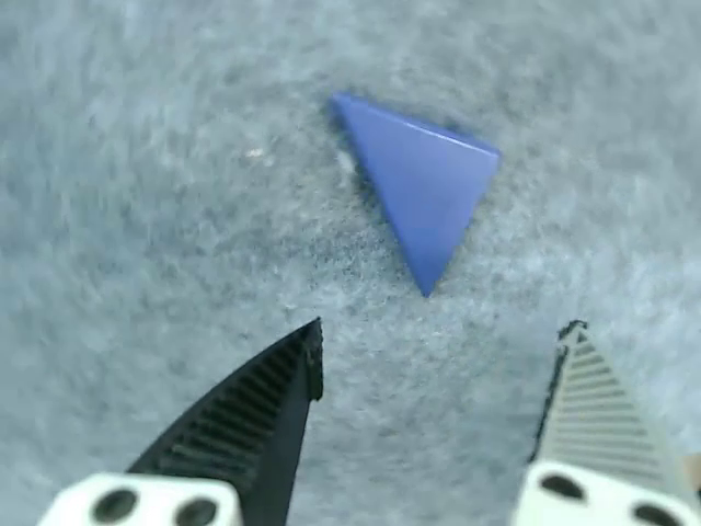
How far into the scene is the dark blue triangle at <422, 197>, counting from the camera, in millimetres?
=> 134mm.
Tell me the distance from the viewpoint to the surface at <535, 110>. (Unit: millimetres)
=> 130mm.
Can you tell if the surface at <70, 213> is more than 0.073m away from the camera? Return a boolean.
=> True
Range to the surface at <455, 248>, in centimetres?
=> 14.0cm.
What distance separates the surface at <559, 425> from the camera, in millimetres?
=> 89mm.
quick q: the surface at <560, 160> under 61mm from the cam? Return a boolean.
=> False
